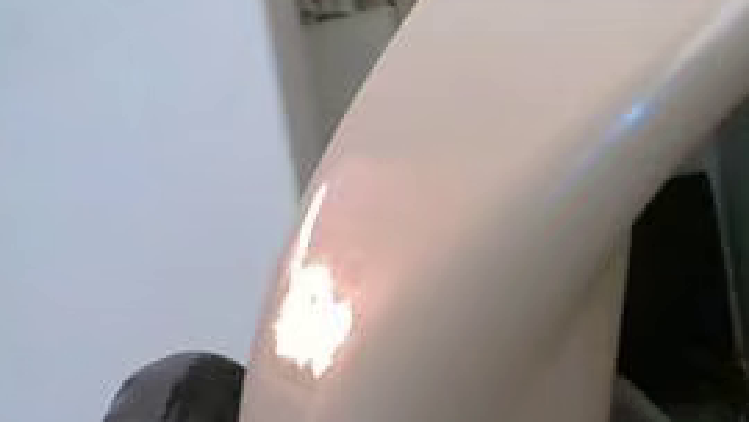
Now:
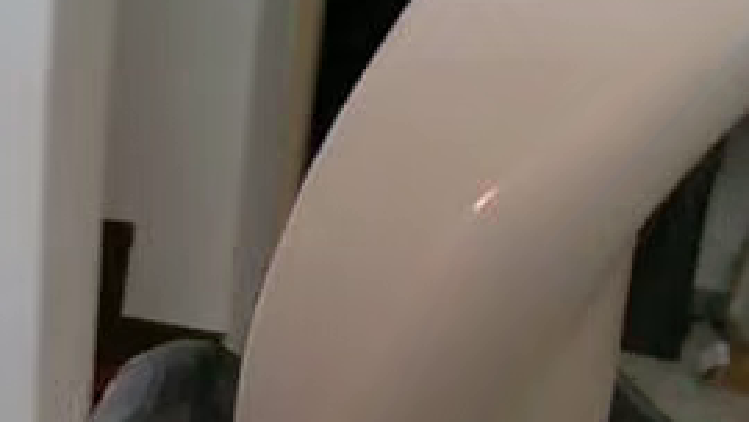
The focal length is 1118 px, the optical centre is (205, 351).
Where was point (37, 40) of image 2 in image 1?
out of view
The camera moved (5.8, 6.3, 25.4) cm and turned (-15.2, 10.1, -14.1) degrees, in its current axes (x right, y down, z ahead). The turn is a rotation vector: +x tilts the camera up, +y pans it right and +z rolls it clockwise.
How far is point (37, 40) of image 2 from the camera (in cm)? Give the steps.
In image 1: out of view, so can't triangulate
Depth by eye ~ 70.7 cm
